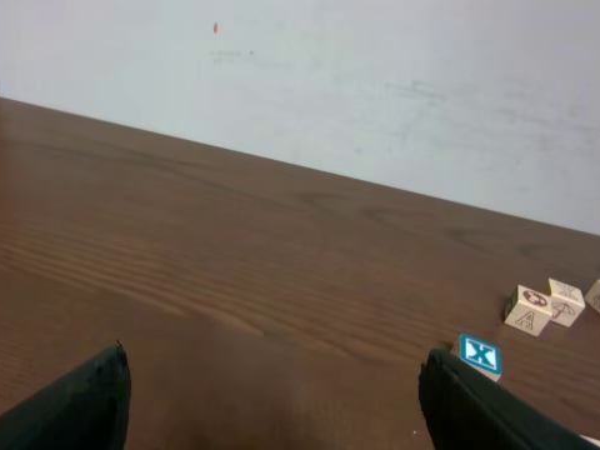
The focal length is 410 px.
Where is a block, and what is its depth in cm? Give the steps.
Location: (528, 310)
Opposite edges: (521, 328), (537, 292)
Apparent size = sqrt((537 - 521)^2 + (328 - 292)^2) = 39 px
True size ≈ 3.7 cm
Distance from the camera = focal length * true size / apparent size = 410 * 3.7 / 39 = 38.9 cm
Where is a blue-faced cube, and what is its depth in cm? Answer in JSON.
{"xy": [480, 354], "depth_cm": 30.2}
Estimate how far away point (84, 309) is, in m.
0.319
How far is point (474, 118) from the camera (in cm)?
53.7
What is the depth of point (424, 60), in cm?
51.5
